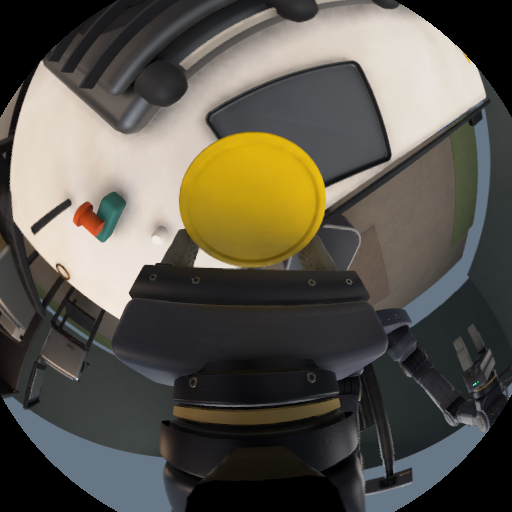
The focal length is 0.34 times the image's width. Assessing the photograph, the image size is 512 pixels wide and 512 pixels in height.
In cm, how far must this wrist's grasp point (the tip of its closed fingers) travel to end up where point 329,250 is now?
98.2

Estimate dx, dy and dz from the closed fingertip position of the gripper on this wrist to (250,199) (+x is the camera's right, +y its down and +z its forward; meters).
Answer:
(0.004, -0.004, -0.059)

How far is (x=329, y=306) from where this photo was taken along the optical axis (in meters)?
0.065

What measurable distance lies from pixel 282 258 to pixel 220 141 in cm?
9.0

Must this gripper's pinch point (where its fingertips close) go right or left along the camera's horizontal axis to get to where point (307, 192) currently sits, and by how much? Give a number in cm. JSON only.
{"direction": "right", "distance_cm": 3.9}

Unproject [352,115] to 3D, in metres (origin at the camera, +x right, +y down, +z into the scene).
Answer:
(0.162, -0.236, 0.195)

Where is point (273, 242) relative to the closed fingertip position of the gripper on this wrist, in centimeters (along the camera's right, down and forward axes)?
(1.9, 2.0, -3.9)

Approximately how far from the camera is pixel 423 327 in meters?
2.843

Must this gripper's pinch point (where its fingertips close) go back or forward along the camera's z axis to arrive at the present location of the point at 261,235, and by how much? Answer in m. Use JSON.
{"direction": "back", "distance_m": 0.043}

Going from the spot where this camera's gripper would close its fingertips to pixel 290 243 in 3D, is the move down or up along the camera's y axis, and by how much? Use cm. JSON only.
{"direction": "down", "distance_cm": 2.1}

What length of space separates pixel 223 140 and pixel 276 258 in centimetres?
8.7

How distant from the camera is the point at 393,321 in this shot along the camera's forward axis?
1.610 feet

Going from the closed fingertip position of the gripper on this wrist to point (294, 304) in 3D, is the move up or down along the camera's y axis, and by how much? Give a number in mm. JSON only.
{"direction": "down", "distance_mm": 49}

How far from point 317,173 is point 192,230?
86 millimetres

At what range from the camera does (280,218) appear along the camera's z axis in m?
0.111

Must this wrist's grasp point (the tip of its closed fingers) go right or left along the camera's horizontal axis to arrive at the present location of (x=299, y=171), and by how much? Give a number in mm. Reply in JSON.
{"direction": "right", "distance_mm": 32}

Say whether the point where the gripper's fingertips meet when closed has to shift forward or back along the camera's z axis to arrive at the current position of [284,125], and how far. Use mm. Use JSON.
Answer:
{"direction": "forward", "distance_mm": 54}

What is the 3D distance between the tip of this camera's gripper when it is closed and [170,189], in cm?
20.3

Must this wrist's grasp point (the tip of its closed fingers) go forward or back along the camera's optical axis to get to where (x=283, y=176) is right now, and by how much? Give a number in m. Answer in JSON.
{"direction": "back", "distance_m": 0.068}

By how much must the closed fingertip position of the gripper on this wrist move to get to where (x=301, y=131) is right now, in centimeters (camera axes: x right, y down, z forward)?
(7.8, -16.6, 6.0)
